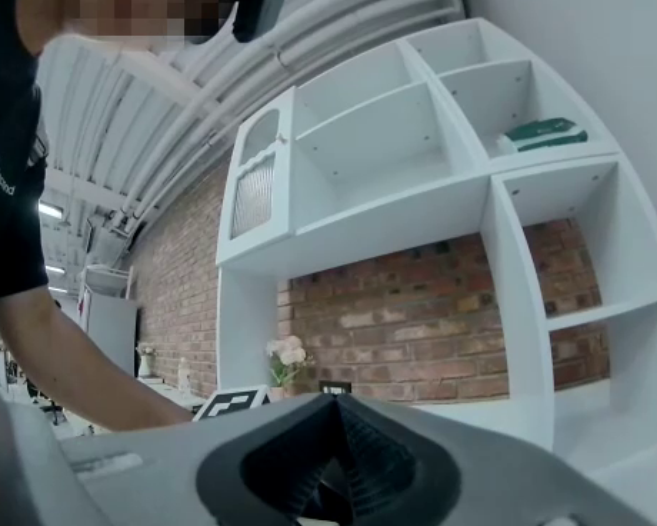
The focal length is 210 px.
**Is the point at (430, 305) further away from the camera than the point at (180, 222)?**
No.

**What's the distance between the point at (146, 289) and the point at (180, 222)? [millimeters]**
916 mm.

**Estimate the distance that separates the point at (136, 312) and the point at (463, 100). [millimeters]**
3048 mm.

**How far into the scene is the point at (463, 100), counting from the camera? [millimeters]**
469 mm.

**How far are the point at (430, 305) and the point at (303, 336) from each other? [millimeters]**
471 mm.

**please estimate depth for the point at (136, 312)
[millimeters]**
1914 mm.

**depth of the point at (454, 392)
[millimeters]**
481 mm.

